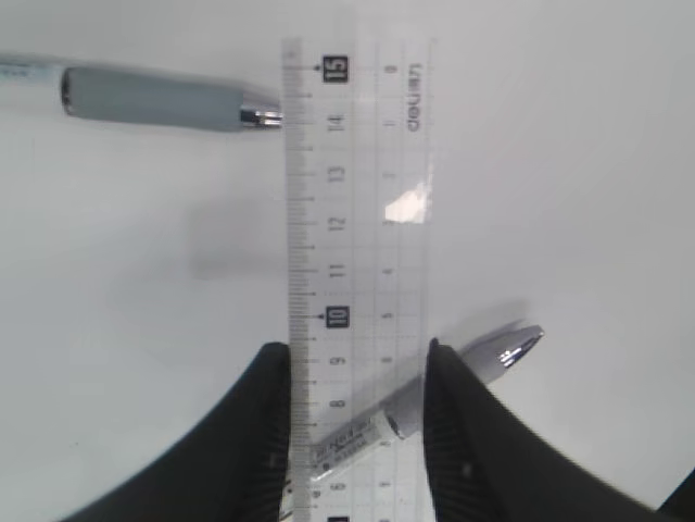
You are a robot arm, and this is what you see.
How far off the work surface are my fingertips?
Roughly 4.4 centimetres
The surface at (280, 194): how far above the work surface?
Roughly 0.0 centimetres
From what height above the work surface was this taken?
Roughly 14.4 centimetres
